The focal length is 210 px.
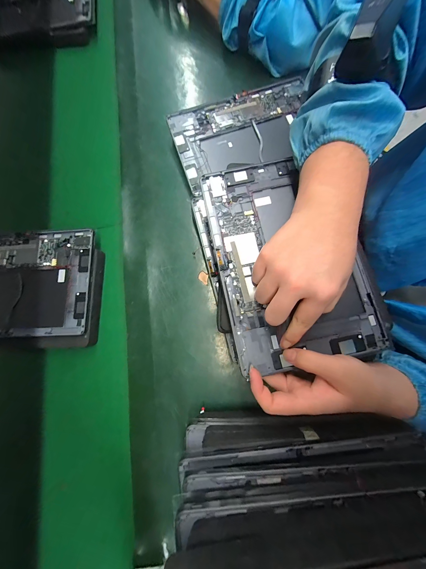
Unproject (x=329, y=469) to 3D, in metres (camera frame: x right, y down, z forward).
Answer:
(0.106, 0.168, 0.193)

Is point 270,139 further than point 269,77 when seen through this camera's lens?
No

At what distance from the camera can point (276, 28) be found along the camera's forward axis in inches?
13.00

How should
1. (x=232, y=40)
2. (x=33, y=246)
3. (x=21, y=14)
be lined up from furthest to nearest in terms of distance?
(x=21, y=14)
(x=232, y=40)
(x=33, y=246)

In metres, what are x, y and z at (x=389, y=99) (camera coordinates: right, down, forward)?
(0.150, -0.157, 0.180)

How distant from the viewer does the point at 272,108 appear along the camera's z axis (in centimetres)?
35.4

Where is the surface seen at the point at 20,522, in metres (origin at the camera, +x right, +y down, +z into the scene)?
(-0.310, 0.383, 0.342)

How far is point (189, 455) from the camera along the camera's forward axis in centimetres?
22.2

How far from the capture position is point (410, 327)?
10.01 inches

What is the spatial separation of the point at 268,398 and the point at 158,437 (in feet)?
0.622

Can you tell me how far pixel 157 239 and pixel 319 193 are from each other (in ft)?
0.795

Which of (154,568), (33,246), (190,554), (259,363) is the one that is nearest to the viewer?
(190,554)

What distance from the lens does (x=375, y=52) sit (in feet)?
0.572

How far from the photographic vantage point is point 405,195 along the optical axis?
235 mm

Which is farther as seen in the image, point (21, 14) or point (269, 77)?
point (21, 14)

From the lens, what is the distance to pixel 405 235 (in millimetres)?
238

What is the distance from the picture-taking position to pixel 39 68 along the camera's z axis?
0.455 metres

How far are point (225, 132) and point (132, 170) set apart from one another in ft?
0.565

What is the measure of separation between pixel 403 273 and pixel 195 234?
0.279 m

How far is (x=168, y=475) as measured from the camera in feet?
0.938

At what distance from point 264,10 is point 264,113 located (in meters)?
0.137

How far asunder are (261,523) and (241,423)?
96 mm
